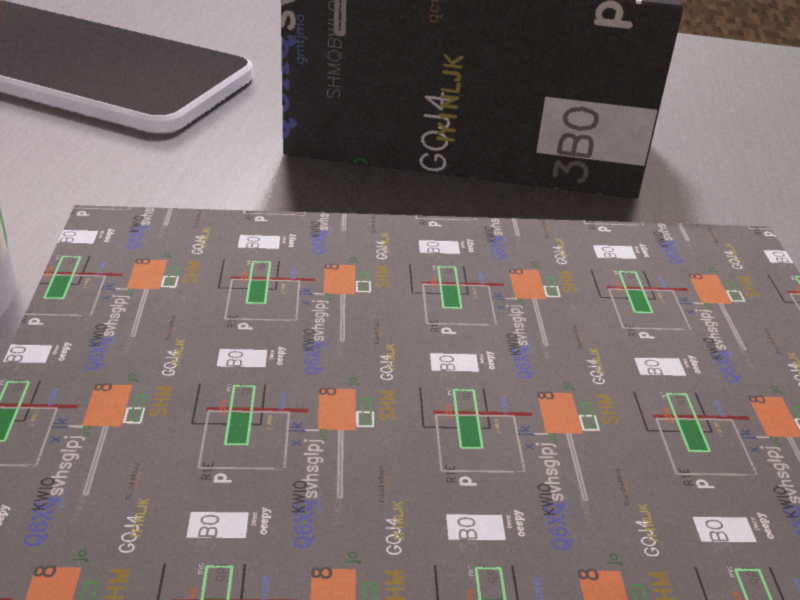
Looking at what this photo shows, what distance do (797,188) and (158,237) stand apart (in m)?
0.248

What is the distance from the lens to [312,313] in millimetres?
263

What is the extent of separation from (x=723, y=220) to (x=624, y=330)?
11.4 centimetres

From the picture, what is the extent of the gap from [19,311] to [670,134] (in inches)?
10.71

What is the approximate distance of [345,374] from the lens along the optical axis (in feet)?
0.797

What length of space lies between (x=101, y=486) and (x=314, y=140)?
0.193 metres

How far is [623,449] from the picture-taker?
0.227 meters

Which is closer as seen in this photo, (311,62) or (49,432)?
(49,432)

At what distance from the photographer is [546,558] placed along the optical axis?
7.87 inches

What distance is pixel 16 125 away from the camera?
38.3cm

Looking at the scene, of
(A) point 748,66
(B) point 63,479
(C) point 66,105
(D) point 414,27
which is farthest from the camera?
(A) point 748,66

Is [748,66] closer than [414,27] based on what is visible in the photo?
No

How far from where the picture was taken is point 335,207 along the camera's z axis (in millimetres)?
346

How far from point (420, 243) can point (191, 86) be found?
6.31 inches

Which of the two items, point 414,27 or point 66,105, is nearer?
point 414,27

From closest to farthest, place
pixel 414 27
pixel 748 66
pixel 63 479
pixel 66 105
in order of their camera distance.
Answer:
pixel 63 479 < pixel 414 27 < pixel 66 105 < pixel 748 66

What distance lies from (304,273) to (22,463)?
9.7 centimetres

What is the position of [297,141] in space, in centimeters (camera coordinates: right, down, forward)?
(-4.0, -6.1, 37.1)

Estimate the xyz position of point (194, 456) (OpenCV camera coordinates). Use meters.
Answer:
(-0.047, 0.035, 0.217)

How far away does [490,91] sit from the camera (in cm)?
34.7

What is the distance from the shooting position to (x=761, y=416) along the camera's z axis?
0.240m

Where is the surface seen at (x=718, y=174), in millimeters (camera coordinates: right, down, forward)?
(128, -50, 384)

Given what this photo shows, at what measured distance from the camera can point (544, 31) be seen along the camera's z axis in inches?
13.05
